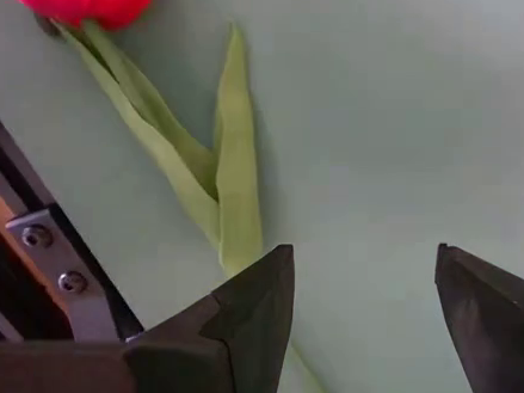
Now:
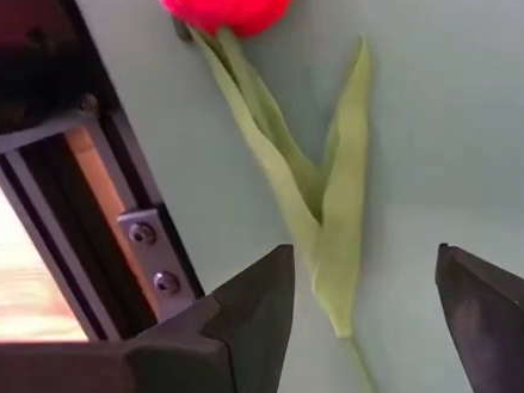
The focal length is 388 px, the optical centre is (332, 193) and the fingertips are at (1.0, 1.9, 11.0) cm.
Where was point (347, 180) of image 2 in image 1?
[237, 159]
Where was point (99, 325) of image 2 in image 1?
out of view
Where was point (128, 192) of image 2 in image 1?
[15, 197]
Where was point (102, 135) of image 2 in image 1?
out of view
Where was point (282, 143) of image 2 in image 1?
[168, 130]
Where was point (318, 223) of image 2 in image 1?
[215, 202]
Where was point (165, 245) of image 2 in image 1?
[64, 244]
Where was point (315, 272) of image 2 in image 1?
[220, 250]
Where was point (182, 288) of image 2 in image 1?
[90, 286]
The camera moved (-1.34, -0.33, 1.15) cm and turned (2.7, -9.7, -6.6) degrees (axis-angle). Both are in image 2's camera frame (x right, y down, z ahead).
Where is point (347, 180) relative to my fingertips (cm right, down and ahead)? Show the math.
Same point in image 1: (237, 159)
Lens distortion: small
With the camera's turn undone = (237, 159) rotated by (-2.7, 9.7, 6.6) degrees = (308, 171)
Shift in x = 308 − 347 = -39 px
Pixels from centre = 308 − 332 = -24 px
Depth = (focal length × move right − pixels from centre × move ahead) ÷ shift = (388 × (-1.34) − (-24) × 1.15) ÷ (-39) = (-519.92 − (-27.6)) ÷ (-39) = -492.32 ÷ (-39) = 12.6 cm
Right of the camera = (x − centre x) × depth ÷ focal length = (347 − 332) × 12.6 ÷ 388 = 0.5 cm
Down from the camera = (y − centre y) × depth ÷ focal length = (180 − 193) × 12.6 ÷ 388 = -0.4 cm
Offset = (right, down, depth) − fingertips = (0.5, -0.4, 12.6) − (1.0, 1.9, 11.0) = (-0.5, -2.3, 1.6) cm
Would closing now pinch that exact spot? no
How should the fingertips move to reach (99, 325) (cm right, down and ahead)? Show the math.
Same point in image 1: out of view, so can't triangulate
Depth by eye ≈ 17.5 cm
Right of the camera ≈ -10.7 cm
Down from the camera ≈ 6.0 cm
Offset = (right, down, depth) − fingertips = (-10.7, 6.0, 17.5) − (1.0, 1.9, 11.0) = (-11.7, 4.1, 6.5) cm
Would closing now pinch that exact spot? no
